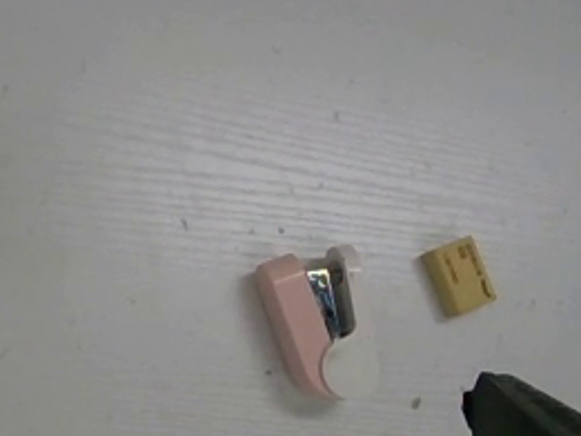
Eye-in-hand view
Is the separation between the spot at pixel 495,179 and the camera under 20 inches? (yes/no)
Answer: Yes.
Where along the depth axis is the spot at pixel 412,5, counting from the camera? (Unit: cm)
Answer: Around 43.4 centimetres.
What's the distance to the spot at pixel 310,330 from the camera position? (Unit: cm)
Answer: 35.5 centimetres.
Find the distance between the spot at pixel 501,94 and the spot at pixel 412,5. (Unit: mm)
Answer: My estimate is 61 millimetres.
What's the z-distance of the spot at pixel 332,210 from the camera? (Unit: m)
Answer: The camera is 0.396 metres from the spot at pixel 332,210.
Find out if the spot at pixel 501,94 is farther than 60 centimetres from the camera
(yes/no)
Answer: No.
